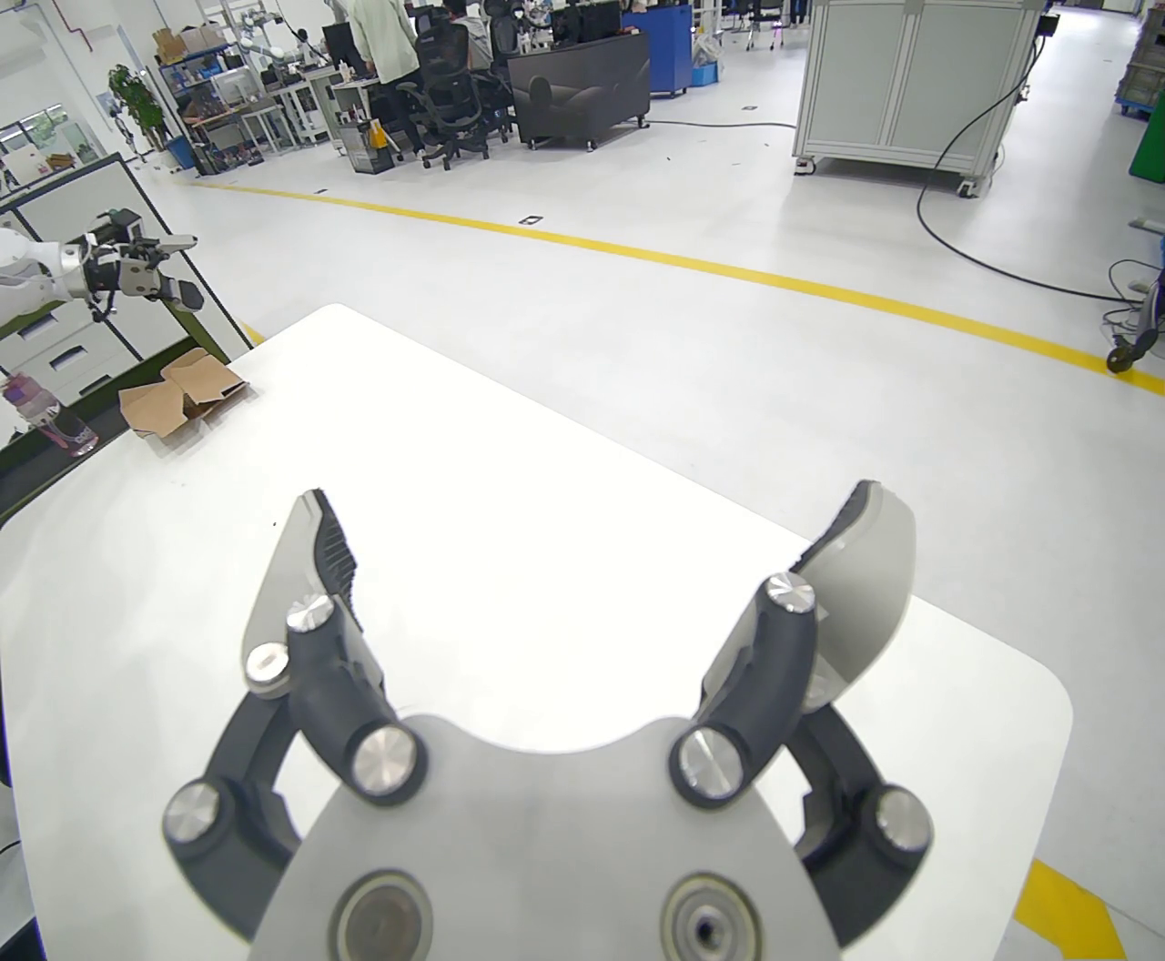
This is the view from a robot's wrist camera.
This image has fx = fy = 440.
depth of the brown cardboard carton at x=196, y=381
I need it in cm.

approximately 57.8 centimeters

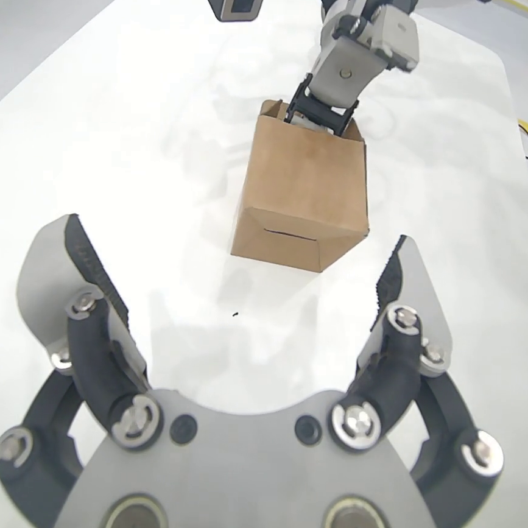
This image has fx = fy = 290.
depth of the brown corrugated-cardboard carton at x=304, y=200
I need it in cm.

approximately 18.7 centimeters

